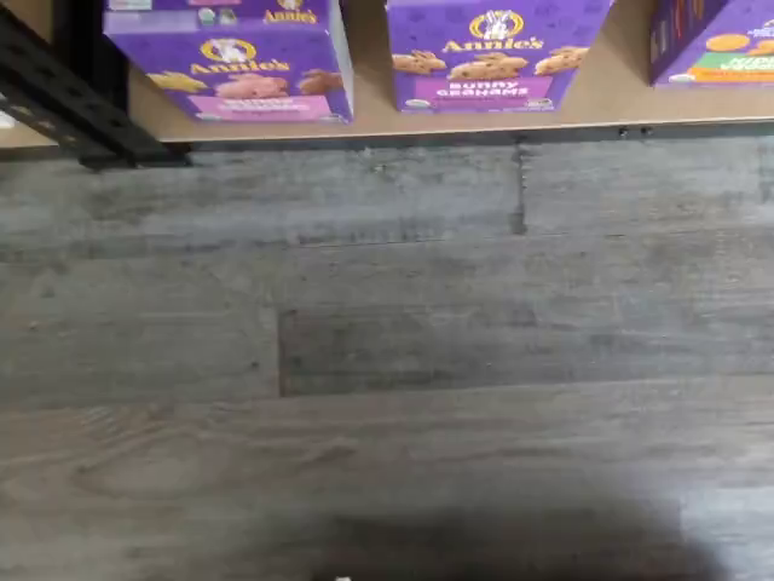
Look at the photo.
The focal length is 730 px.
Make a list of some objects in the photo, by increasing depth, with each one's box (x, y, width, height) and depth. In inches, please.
1. purple snack box: [104, 0, 249, 122]; 19.2 in
2. purple snack box: [387, 0, 226, 113]; 20.2 in
3. black metal shelf rack: [0, 0, 189, 169]; 20.3 in
4. purple snack box: [651, 0, 123, 87]; 21.1 in

